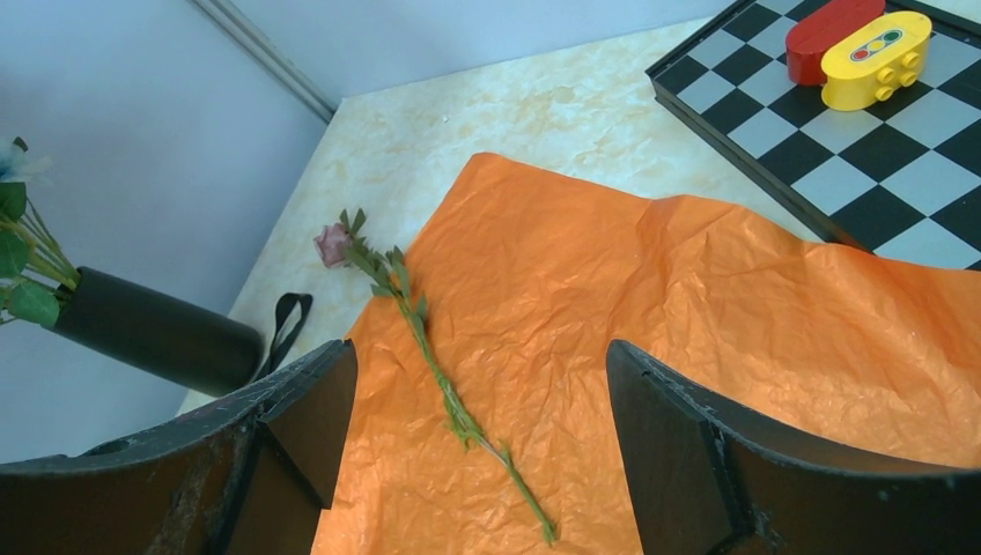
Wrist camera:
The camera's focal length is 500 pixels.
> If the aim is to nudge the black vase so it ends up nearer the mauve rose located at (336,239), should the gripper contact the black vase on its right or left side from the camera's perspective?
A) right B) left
B
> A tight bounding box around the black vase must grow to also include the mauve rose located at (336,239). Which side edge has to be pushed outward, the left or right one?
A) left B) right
B
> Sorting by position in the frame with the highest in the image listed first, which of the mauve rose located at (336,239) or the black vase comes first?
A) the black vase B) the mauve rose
B
